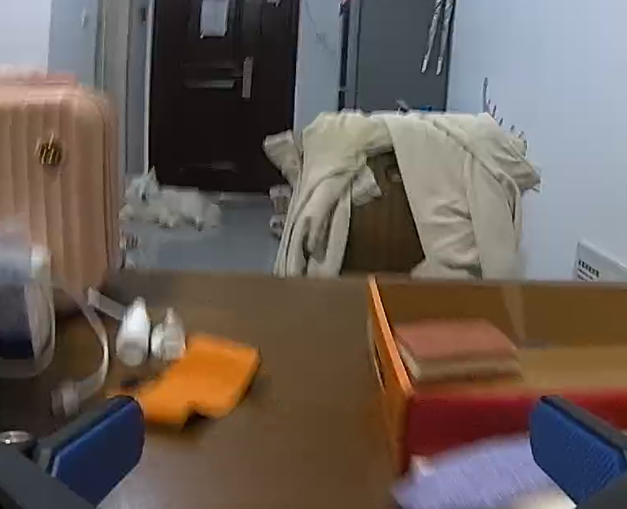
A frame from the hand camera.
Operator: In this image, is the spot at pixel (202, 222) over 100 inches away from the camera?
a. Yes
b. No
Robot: a
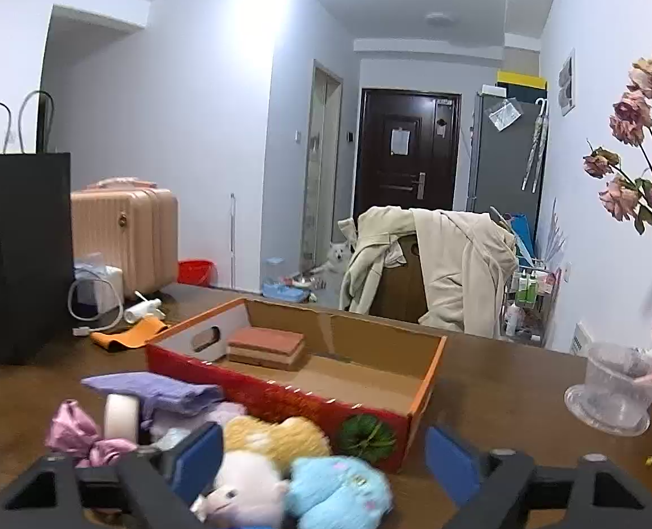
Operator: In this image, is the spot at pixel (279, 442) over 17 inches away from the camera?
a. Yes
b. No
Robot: b
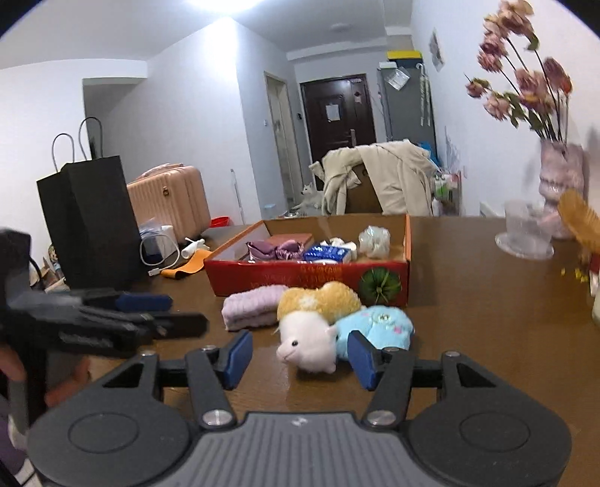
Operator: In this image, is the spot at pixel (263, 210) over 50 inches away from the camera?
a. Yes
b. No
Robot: a
